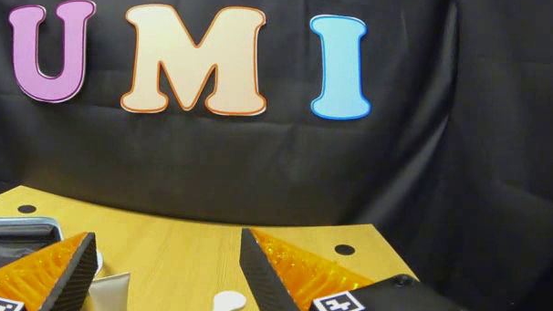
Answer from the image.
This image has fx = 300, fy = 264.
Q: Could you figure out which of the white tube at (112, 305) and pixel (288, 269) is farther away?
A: The white tube at (112, 305)
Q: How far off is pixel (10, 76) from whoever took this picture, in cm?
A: 54.4cm
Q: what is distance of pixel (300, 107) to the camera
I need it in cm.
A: 75.4cm
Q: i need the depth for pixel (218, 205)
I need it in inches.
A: 31.1in
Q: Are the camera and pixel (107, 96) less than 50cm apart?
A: Nope
